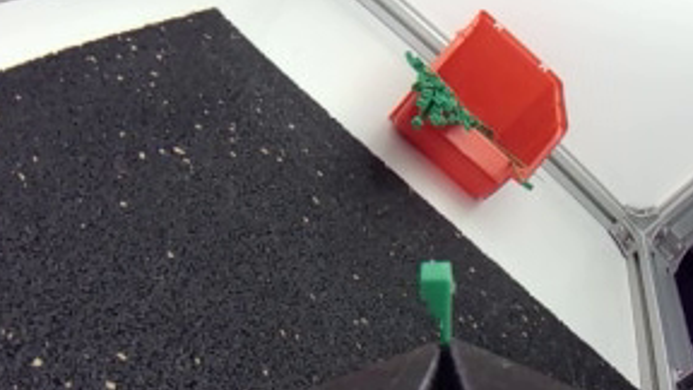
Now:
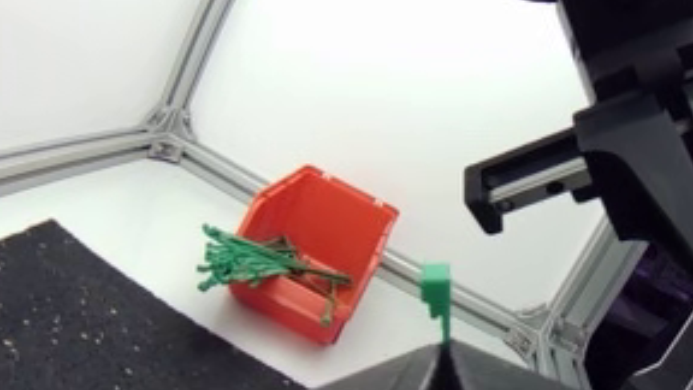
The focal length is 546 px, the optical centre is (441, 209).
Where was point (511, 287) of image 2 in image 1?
[629, 181]
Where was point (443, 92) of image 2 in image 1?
out of view
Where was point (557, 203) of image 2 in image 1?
out of view
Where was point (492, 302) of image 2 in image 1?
[608, 191]
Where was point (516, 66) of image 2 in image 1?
out of view
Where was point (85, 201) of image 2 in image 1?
out of view
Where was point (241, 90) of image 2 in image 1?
out of view
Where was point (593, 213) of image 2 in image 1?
out of view
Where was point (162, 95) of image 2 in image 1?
out of view
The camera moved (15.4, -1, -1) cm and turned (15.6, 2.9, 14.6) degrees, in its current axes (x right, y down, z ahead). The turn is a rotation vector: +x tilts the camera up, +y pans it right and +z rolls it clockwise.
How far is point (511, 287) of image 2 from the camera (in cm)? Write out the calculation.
Same point in image 1: (629, 181)
Lens distortion: too large to triangulate
Estimated depth ≈ 85.1 cm
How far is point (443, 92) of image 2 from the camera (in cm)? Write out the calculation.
Same point in image 1: out of view, so can't triangulate
Estimated depth ≈ 79.4 cm
